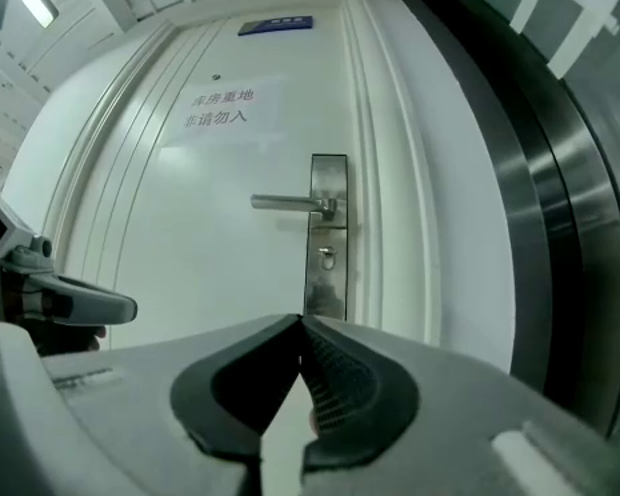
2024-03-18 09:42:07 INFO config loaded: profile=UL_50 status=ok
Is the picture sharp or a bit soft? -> It is a bit soft, with fine details slightly blurred.
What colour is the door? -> The door is white.
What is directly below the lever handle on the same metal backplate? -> A keyhole lock with a small turn piece is below the lever handle.
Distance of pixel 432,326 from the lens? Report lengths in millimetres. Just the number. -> 264
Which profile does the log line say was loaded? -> UL_50
